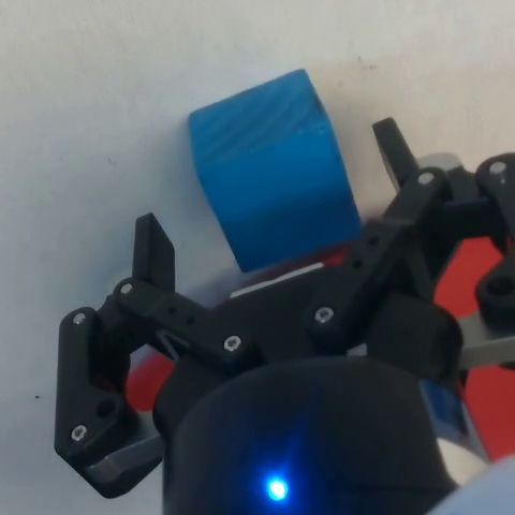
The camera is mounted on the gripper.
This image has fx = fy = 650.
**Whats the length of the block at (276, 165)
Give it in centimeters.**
~6.7cm

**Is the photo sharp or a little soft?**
A little soft

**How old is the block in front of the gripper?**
I can't tell its age from the photo.

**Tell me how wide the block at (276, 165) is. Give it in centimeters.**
~4.7cm

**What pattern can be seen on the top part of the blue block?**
It has darker wood-grain streaks running across it.

